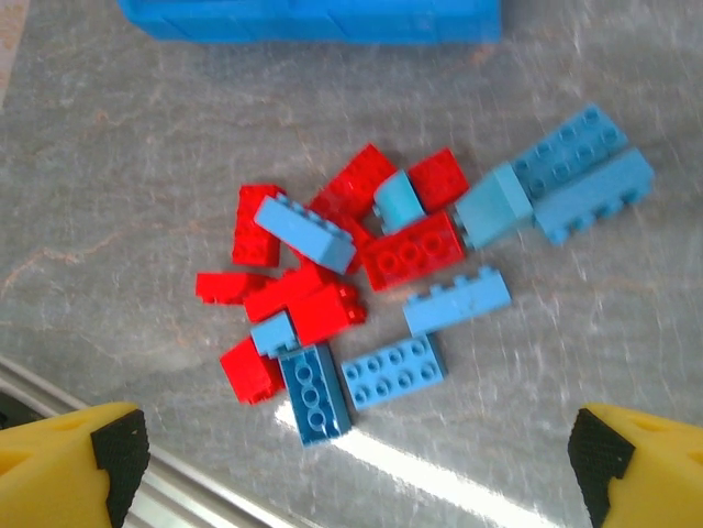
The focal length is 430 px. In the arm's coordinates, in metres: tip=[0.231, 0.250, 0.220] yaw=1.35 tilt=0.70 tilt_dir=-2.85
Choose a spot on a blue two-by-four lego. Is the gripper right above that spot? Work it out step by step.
Blue two-by-four lego: pixel (321, 413)
Where the gripper would land: (477, 354)
Offset right in the image ≈ -0.105 m
Offset up in the image ≈ -0.041 m
Image right, in the arm's axes = (cos(yaw), sin(yaw)) = (cos(1.35), sin(1.35)) = (0.219, 0.976)
Image up, in the arm's axes = (-sin(yaw), cos(yaw)) = (-0.976, 0.219)
Move = offset right · image right + offset up · image up = -0.105 · (0.219, 0.976) + (-0.041) · (-0.976, 0.219) = (0.017, -0.111) m
New position = tip + move = (0.231, 0.250) + (0.017, -0.111) = (0.248, 0.139) m
Distance to move = √(0.017² + (-0.111)²) = 0.112 m
Lined up (within 0.02 m)? 0.112 ≥ 0.02, so no
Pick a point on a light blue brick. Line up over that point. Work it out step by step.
Light blue brick: pixel (409, 365)
Where the gripper would land: (477, 354)
Offset right in the image ≈ -0.040 m
Offset up in the image ≈ -0.007 m
Image right, in the arm's axes = (cos(yaw), sin(yaw)) = (cos(1.35), sin(1.35)) = (0.219, 0.976)
Image up, in the arm's axes = (-sin(yaw), cos(yaw)) = (-0.976, 0.219)
Move = offset right · image right + offset up · image up = -0.040 · (0.219, 0.976) + (-0.007) · (-0.976, 0.219) = (-0.002, -0.041) m
New position = tip + move = (0.231, 0.250) + (-0.002, -0.041) = (0.229, 0.209) m
Distance to move = √((-0.002)² + (-0.041)²) = 0.041 m
Lined up to begin with (within 0.02 m)? 0.041 ≥ 0.02, so no
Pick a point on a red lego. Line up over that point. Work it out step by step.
Red lego: pixel (428, 246)
Where the gripper would land: (477, 354)
Offset right in the image ≈ -0.025 m
Offset up in the image ≈ 0.069 m
Image right, in the arm's axes = (cos(yaw), sin(yaw)) = (cos(1.35), sin(1.35)) = (0.219, 0.976)
Image up, in the arm's axes = (-sin(yaw), cos(yaw)) = (-0.976, 0.219)
Move = offset right · image right + offset up · image up = -0.025 · (0.219, 0.976) + 0.069 · (-0.976, 0.219) = (-0.073, -0.009) m
New position = tip + move = (0.231, 0.250) + (-0.073, -0.009) = (0.158, 0.241) m
Distance to move = √((-0.073)² + (-0.009)²) = 0.074 m
Lined up to begin with (within 0.02 m)? 0.074 ≥ 0.02, so no
